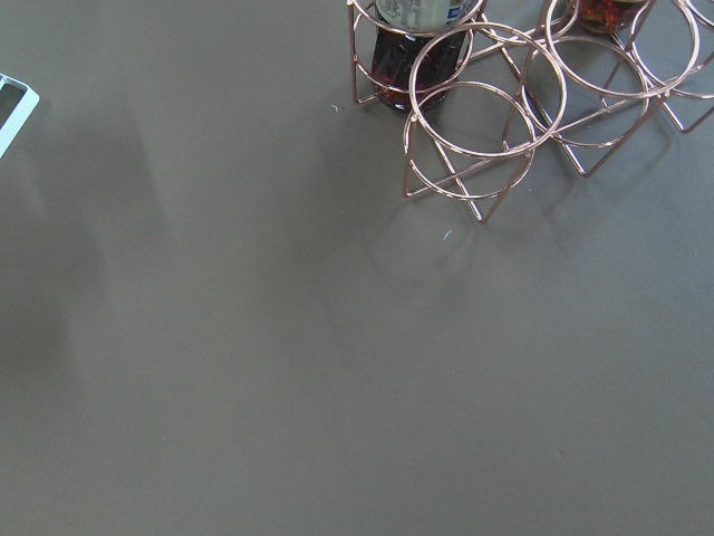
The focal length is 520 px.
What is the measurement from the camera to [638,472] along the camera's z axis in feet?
1.13

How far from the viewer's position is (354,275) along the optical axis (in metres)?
0.38

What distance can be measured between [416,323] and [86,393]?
9.37 inches

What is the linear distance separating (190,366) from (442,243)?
20.3 centimetres

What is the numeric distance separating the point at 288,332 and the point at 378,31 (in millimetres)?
214

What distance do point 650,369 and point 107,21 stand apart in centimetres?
51.1

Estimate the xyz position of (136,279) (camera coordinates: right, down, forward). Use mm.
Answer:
(-164, 6, 384)

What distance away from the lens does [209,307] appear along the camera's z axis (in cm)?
37.8

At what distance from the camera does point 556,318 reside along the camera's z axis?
37.1 cm

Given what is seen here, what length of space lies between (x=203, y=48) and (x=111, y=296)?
218 millimetres

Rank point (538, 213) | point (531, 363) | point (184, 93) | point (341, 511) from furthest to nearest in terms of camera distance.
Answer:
point (184, 93), point (538, 213), point (531, 363), point (341, 511)

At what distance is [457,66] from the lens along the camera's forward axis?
1.237 ft

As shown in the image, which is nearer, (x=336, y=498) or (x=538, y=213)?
(x=336, y=498)

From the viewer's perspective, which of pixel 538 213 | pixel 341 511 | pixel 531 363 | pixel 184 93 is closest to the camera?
pixel 341 511

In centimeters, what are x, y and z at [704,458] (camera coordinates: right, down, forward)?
(23.2, 12.5, 34.5)

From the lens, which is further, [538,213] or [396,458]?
[538,213]

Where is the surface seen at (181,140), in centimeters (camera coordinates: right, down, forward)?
(-14.0, -10.4, 41.3)

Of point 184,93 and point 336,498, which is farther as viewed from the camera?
point 184,93

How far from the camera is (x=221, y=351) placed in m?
0.37

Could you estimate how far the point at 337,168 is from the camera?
40.4 centimetres

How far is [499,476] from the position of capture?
345 millimetres

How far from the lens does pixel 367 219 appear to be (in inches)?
15.47

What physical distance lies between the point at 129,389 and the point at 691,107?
48.0 cm
